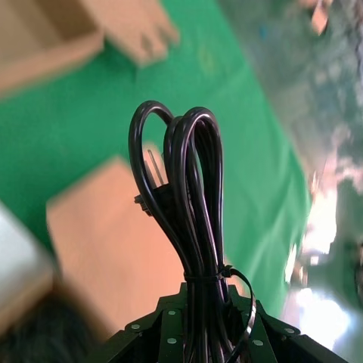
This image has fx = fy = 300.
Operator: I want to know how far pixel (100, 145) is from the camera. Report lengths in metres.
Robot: roughly 0.353 m
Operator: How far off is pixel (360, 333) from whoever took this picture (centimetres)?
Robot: roughly 294.0 cm
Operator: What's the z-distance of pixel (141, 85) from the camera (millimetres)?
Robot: roughly 422 mm
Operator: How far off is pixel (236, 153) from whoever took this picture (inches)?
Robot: roughly 21.7 in
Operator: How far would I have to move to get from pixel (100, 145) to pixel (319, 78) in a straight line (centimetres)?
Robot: roughly 411.8 cm
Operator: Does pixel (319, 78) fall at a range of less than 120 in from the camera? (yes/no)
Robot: no
